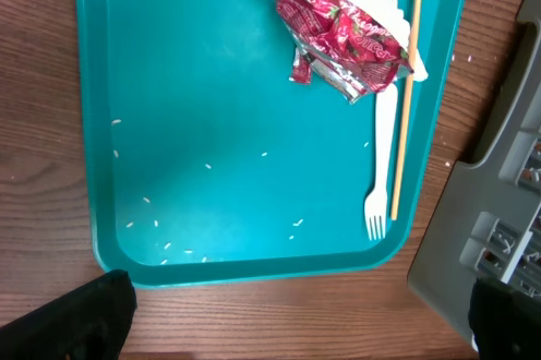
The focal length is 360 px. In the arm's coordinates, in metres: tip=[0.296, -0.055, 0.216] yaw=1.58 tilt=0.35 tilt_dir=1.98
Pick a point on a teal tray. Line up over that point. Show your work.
Teal tray: at (187, 39)
Where the gripper would land: (217, 124)
Error right in the image ~ -0.018 m
Error up in the image ~ 0.066 m
Image right, in the arm's axes = (cos(yaw), sin(yaw)) = (cos(1.58), sin(1.58)) = (-0.009, 1.000)
Image up, in the arm's axes = (-sin(yaw), cos(yaw)) = (-1.000, -0.009)
Move = error right * image right + error up * image up = -0.018 * (-0.009, 1.000) + 0.066 * (-1.000, -0.009) = (-0.066, -0.019) m
New position = tip + move = (0.296, -0.055) + (-0.066, -0.019) = (0.230, -0.074) m
Distance to move = sqrt((-0.066)**2 + (-0.019)**2) = 0.069 m
Lined up before the move (within 0.02 m)? 0.069 >= 0.02, so no
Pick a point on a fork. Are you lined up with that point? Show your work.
Fork: at (385, 102)
Where the gripper would land: (217, 124)
Error right in the image ~ 0.153 m
Error up in the image ~ 0.015 m
Image right, in the arm's axes = (cos(yaw), sin(yaw)) = (cos(1.58), sin(1.58)) = (-0.009, 1.000)
Image up, in the arm's axes = (-sin(yaw), cos(yaw)) = (-1.000, -0.009)
Move = error right * image right + error up * image up = 0.153 * (-0.009, 1.000) + 0.015 * (-1.000, -0.009) = (-0.016, 0.153) m
New position = tip + move = (0.296, -0.055) + (-0.016, 0.153) = (0.280, 0.098) m
Distance to move = sqrt((-0.016)**2 + 0.153**2) = 0.154 m
Lined up (within 0.02 m)? 0.154 >= 0.02, so no
